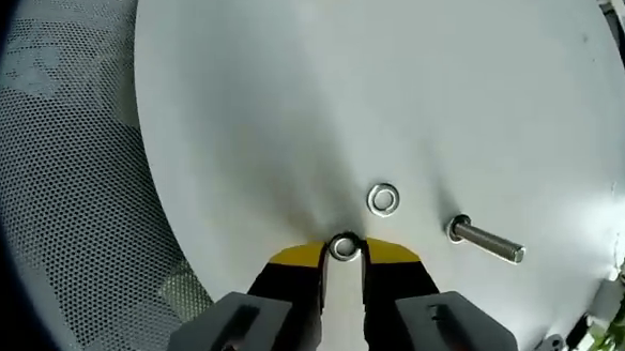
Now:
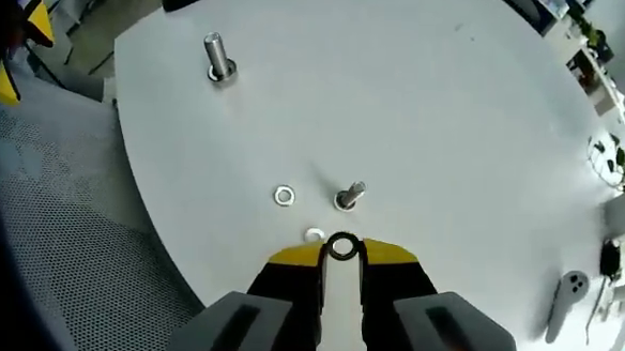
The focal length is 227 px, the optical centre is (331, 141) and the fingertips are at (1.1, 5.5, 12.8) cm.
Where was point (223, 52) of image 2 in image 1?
out of view
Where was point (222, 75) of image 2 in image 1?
out of view
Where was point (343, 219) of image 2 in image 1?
[443, 250]
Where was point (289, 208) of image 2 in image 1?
[385, 218]
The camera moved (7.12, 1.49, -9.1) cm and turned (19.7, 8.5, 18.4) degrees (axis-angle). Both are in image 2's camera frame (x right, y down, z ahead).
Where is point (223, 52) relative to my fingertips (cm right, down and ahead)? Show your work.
In image 1: out of view, so can't triangulate
Estimated depth ≈ 21.0 cm
Right of the camera ≈ -11.6 cm
Down from the camera ≈ -9.5 cm
Offset = (right, down, depth) - fingertips = (-11.6, -9.5, 21.0) - (1.1, 5.5, 12.8) = (-12.7, -15.0, 8.2) cm
Would the fingertips close on that exact spot? no
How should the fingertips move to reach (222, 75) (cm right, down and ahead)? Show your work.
In image 1: out of view, so can't triangulate
Estimated depth ≈ 23.2 cm
Right of the camera ≈ -12.6 cm
Down from the camera ≈ -7.6 cm
Offset = (right, down, depth) - fingertips = (-12.6, -7.6, 23.2) - (1.1, 5.5, 12.8) = (-13.7, -13.1, 10.4) cm
Would the fingertips close on that exact spot? no
